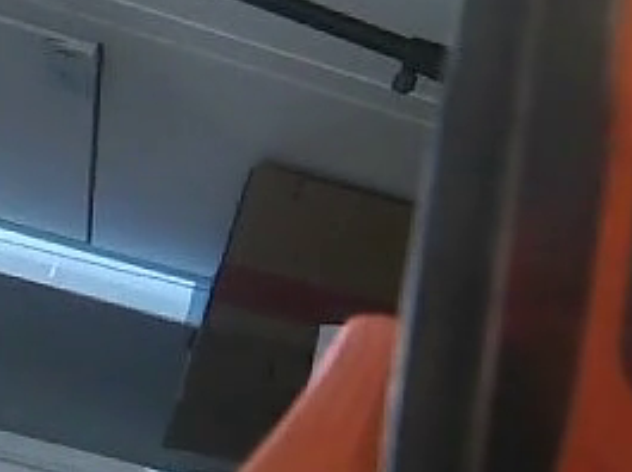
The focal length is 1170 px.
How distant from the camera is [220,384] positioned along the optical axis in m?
1.985

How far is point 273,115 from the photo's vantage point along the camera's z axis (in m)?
1.751

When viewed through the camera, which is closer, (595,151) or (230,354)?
(595,151)

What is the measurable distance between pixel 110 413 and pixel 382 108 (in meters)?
1.757

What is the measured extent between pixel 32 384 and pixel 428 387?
10.310 feet

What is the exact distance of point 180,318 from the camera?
2.428m

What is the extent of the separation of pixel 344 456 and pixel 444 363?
23 mm

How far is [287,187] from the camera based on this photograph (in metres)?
1.860

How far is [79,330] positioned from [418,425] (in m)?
2.623

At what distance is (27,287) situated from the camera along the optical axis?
2.499 metres

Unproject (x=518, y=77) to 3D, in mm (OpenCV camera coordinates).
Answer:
(12, -9, 68)

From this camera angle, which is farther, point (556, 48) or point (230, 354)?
point (230, 354)

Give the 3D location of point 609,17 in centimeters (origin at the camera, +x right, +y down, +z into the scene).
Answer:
(1.8, -1.3, 6.9)

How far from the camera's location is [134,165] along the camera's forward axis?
6.658 feet

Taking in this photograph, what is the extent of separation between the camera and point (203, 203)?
6.859ft

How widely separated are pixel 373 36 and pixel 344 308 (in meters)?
0.945

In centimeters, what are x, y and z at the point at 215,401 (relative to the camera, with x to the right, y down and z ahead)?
(-16.1, 27.1, 205.5)

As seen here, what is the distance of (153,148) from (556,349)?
75.33 inches

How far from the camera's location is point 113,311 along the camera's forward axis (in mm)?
2488

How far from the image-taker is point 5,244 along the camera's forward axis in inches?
96.65
